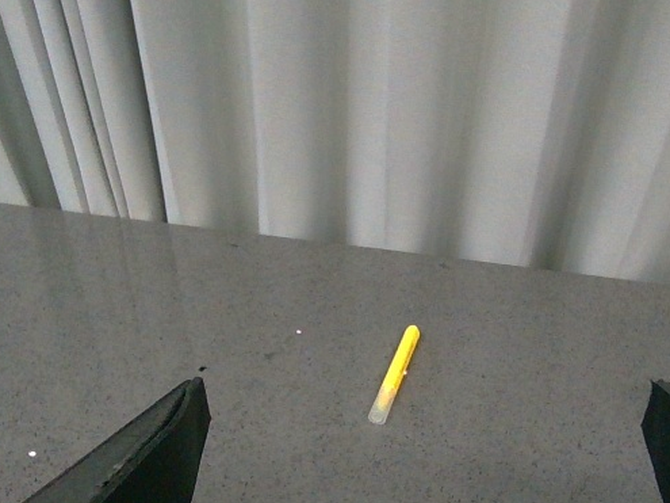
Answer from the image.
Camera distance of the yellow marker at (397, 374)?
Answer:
~48.7 centimeters.
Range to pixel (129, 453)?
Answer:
~7.7 centimeters.
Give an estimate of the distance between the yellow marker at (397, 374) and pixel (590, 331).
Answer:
~23.4 centimeters.
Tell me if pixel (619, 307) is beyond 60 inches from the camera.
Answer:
No.
